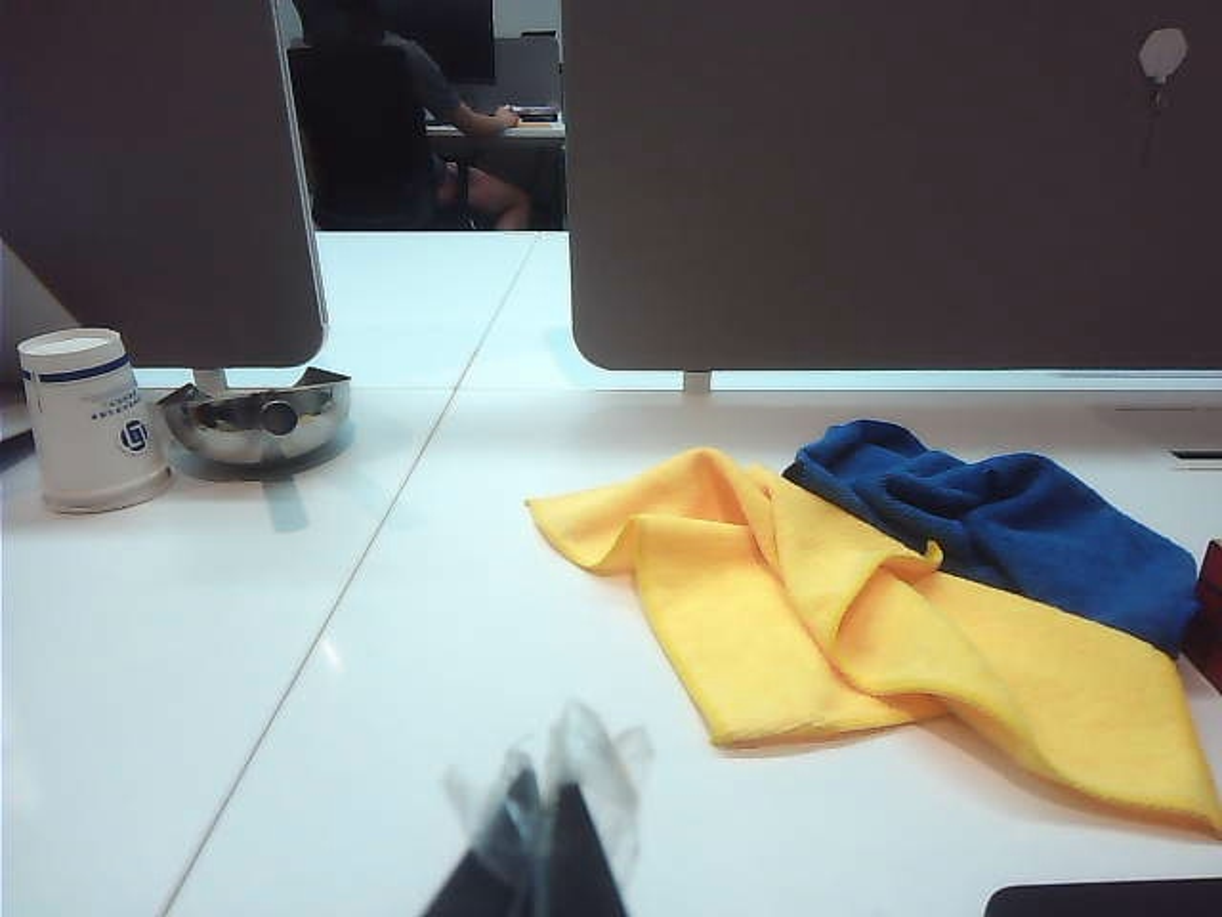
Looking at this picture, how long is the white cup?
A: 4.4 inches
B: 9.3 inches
A
